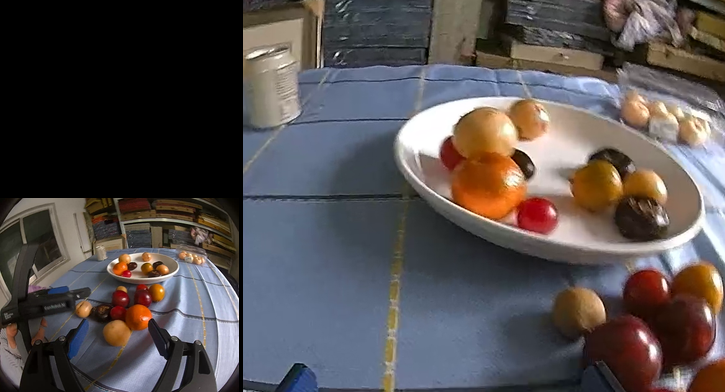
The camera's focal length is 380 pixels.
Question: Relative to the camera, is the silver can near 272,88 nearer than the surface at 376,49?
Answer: yes

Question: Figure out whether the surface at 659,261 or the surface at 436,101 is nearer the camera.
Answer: the surface at 659,261

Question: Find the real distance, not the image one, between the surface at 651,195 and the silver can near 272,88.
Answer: 38.7 cm

